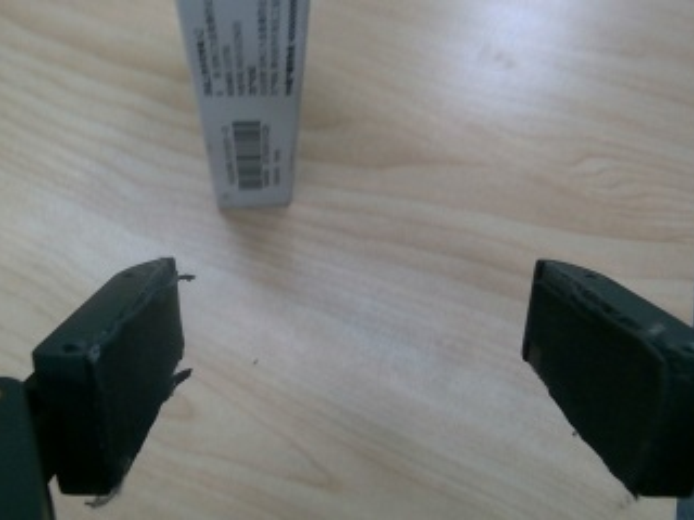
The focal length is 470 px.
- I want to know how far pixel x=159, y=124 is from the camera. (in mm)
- That's 186 millimeters.
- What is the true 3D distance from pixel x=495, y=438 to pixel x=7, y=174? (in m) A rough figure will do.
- It comes to 0.20 meters.
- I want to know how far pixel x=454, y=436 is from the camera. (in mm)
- Somewhere near 151 millimeters.
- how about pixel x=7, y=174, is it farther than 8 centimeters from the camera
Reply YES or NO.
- YES
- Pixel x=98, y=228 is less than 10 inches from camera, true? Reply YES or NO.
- YES
